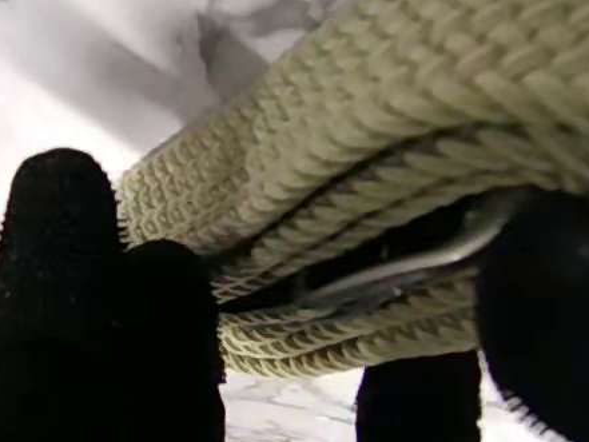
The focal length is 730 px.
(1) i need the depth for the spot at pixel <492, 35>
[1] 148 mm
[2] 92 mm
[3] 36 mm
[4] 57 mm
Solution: 2
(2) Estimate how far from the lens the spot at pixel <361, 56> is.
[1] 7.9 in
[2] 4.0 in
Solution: 2
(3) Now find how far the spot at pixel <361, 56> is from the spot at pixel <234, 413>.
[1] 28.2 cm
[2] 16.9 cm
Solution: 1
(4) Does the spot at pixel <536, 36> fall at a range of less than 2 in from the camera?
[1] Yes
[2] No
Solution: 2
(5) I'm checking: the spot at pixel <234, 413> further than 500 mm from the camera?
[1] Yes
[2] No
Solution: 2
